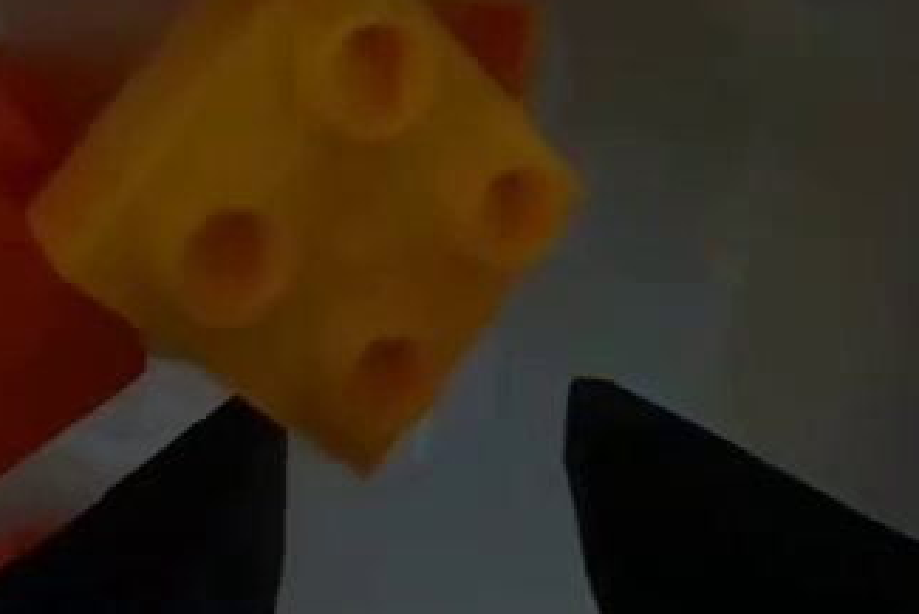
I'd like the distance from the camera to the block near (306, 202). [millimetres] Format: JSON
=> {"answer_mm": 77}
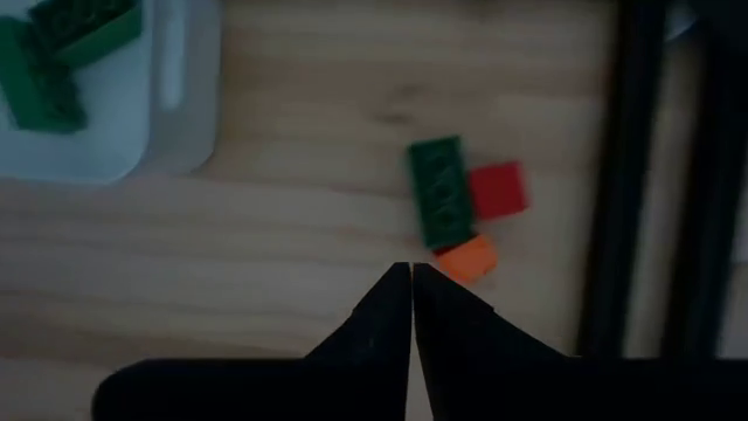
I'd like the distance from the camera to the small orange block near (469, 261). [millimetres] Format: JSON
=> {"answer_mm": 224}
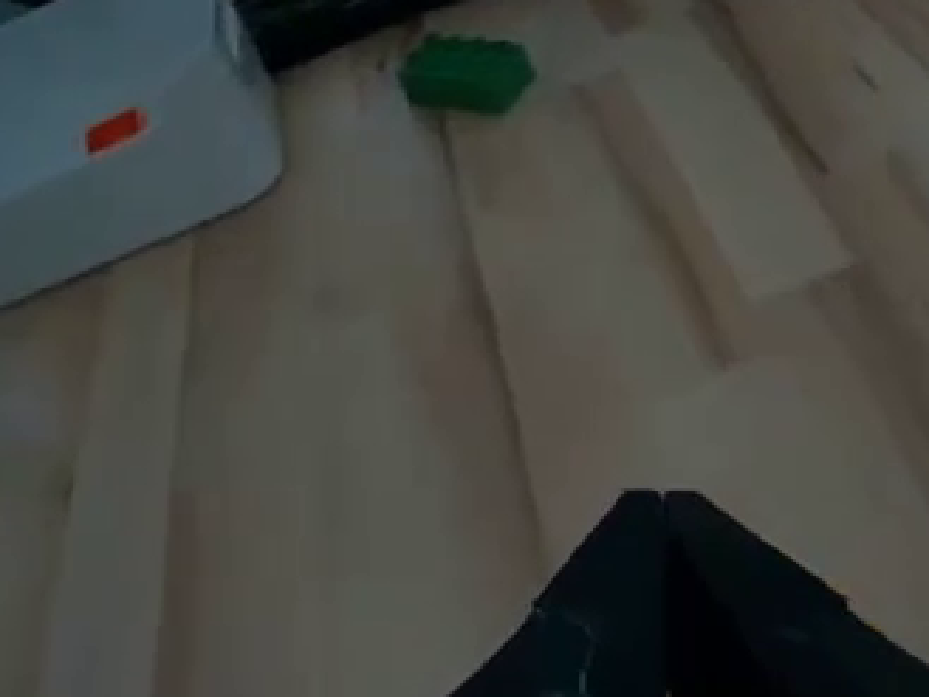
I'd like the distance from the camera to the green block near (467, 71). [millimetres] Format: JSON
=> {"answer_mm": 457}
